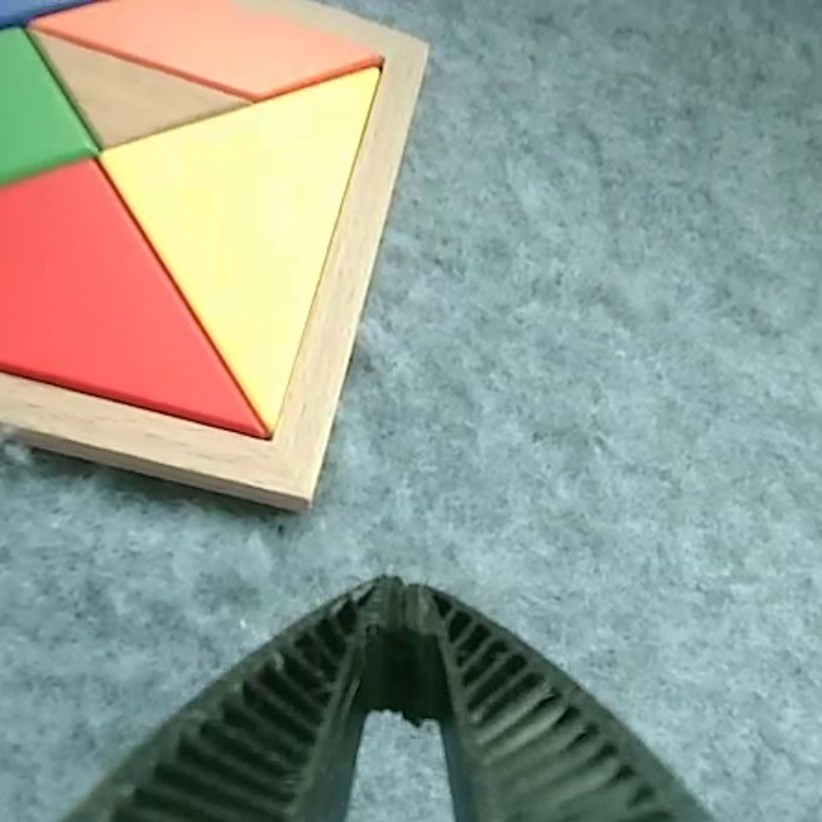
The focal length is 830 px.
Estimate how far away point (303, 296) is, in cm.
17.0
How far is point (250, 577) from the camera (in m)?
0.156
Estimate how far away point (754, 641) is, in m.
0.180
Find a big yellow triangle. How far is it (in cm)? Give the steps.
Location: (235, 194)
Endpoints: (119, 189), (328, 250)
Span in pixels = √((328 - 119)² + (250 - 189)²) = 218 px
Real span ≈ 4.2 cm
Distance = focal length × real span / span in pixels = 830 × 4.2 / 218 = 16.0 cm
